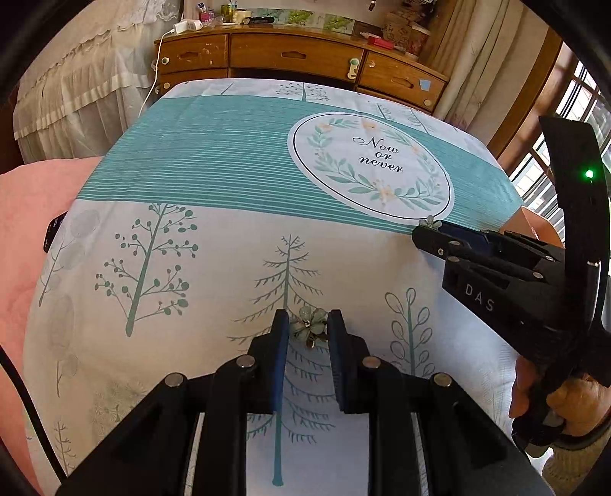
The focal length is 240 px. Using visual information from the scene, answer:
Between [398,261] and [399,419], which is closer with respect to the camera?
[399,419]

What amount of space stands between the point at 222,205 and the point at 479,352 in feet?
0.78

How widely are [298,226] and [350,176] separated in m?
0.08

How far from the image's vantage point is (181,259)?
0.14 m

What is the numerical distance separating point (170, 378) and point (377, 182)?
22.1 cm

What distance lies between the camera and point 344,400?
67 mm

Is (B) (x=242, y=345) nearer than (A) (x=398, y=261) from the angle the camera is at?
Yes

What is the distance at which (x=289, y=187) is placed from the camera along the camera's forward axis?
18.9 centimetres

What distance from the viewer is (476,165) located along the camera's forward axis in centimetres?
29.7

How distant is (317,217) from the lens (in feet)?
0.58

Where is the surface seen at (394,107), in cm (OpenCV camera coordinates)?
(16.6, -27.9, 34.4)

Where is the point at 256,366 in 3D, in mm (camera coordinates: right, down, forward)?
(-17, 38, 76)

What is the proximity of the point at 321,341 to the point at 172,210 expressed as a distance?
0.15m

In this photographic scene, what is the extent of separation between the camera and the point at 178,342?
118 mm

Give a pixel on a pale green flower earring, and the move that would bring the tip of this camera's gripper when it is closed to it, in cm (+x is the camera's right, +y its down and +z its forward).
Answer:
(309, 327), offset (0.4, 0.4, -0.1)

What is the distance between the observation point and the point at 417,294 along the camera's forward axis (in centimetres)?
15.7

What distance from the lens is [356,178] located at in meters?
0.21
